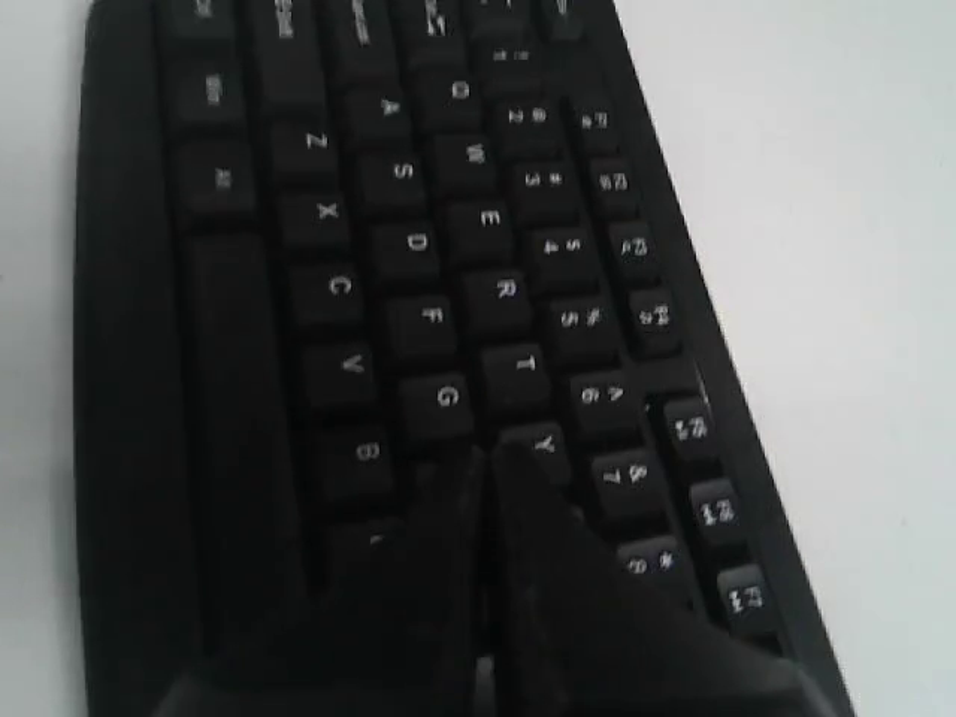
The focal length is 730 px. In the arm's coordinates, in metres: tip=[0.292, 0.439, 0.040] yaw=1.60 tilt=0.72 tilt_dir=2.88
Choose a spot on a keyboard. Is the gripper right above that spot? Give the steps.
Keyboard: pixel (383, 238)
Where the gripper would land: (448, 541)
Gap right in the image: about -0.016 m
Gap up in the image: about 0.065 m
Image right, in the arm's axes = (cos(yaw), sin(yaw)) = (cos(1.60), sin(1.60)) = (-0.029, 1.000)
Image up, in the arm's axes = (-sin(yaw), cos(yaw)) = (-1.000, -0.029)
Move = gap right * image right + gap up * image up = -0.016 * (-0.029, 1.000) + 0.065 * (-1.000, -0.029) = (-0.065, -0.018) m
Goal = tip + move = (0.292, 0.439) + (-0.065, -0.018) = (0.227, 0.421) m
Distance to move = sqrt((-0.065)^2 + (-0.018)^2) = 0.067 m
Lined up (within 0.02 m)? 0.067 >= 0.02, so no
